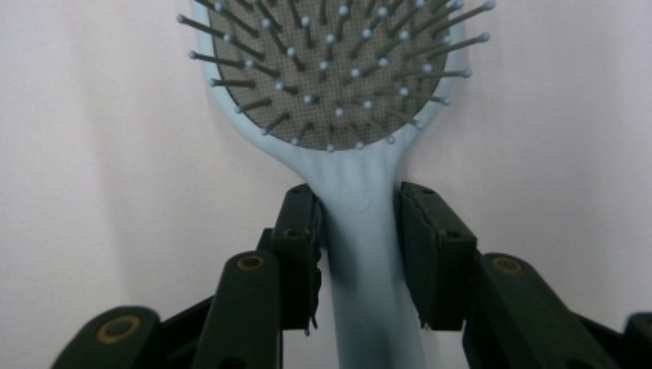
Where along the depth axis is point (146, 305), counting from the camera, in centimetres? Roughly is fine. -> 11 centimetres.
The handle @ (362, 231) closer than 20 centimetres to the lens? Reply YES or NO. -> YES.
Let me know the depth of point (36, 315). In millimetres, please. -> I'd say 116 millimetres.
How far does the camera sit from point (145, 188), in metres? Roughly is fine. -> Roughly 0.11 metres.
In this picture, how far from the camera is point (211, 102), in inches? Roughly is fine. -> It's 4 inches away.
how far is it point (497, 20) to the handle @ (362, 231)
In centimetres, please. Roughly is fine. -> It's about 8 centimetres.
